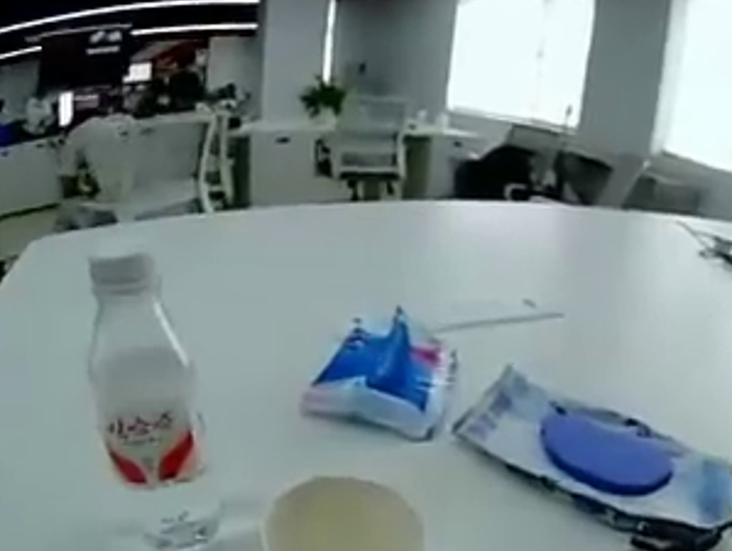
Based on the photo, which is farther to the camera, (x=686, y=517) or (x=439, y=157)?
(x=439, y=157)

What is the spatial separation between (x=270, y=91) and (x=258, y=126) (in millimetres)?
2489

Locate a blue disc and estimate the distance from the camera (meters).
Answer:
(601,456), 0.334 meters

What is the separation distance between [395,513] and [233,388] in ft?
0.845

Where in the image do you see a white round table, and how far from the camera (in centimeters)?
(552, 268), 78.0 centimeters

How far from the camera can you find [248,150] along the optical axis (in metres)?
3.082

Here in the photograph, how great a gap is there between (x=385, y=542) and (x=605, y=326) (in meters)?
0.489

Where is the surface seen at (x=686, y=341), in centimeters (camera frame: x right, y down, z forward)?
(40.7, 6.8, 56.8)

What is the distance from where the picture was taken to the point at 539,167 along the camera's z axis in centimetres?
280.8

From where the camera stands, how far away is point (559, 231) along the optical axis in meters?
1.025

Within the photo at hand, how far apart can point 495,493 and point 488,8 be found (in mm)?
4493

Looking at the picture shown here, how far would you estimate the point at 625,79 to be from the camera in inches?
107.38

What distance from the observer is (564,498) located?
1.015ft

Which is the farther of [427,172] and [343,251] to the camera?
[427,172]

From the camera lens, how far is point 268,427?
0.375 m

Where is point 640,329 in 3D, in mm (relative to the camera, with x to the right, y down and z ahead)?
(344, 56, 588)

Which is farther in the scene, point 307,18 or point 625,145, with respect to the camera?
point 307,18

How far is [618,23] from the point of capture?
2704 mm

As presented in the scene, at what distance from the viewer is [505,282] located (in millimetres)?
697
